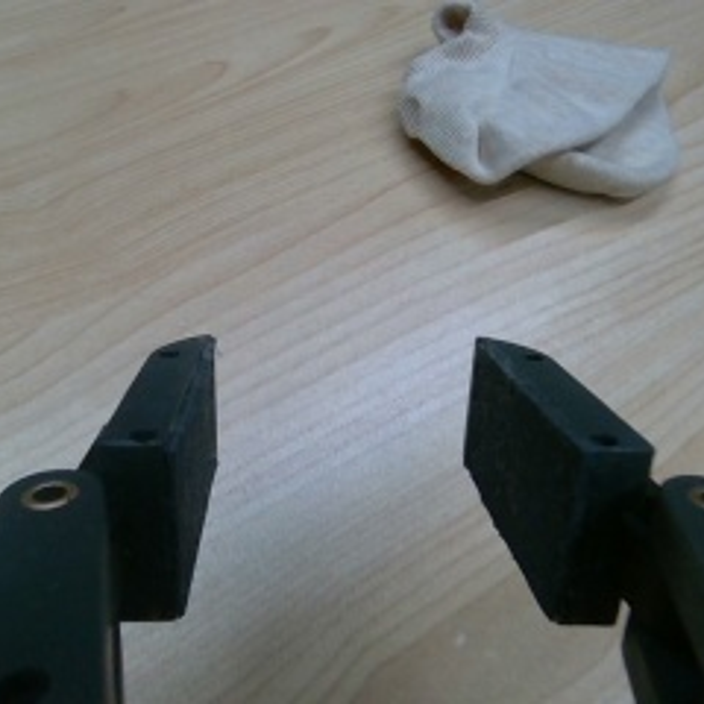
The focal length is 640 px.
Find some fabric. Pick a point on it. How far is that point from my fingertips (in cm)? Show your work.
Where the fingertips would meet: pixel (336, 394), depth ≈ 11.4 cm
Fabric: pixel (529, 101), depth ≈ 20.7 cm
Ahead = object depth - fingertip depth = 20.7 - 11.4 = 9.3 cm
Right of the fingertips ≈ 7.1 cm
Down from the fingertips ≈ -8.9 cm
Distance = √(ahead² + right² + down²) = √(9.3² + 7.1² + (-8.9)²) = 14.7 cm
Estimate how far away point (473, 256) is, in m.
0.195
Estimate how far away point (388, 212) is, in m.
0.206
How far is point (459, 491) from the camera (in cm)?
15.2
